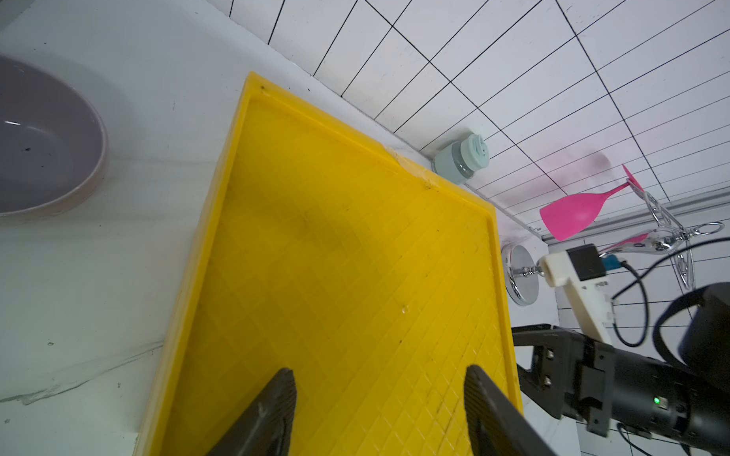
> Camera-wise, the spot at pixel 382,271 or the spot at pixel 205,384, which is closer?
spot at pixel 205,384
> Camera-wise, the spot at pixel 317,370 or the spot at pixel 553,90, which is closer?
spot at pixel 317,370
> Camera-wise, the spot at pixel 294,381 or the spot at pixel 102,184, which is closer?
spot at pixel 294,381
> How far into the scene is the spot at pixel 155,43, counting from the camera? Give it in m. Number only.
0.314
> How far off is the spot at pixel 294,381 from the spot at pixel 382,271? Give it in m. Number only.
0.064
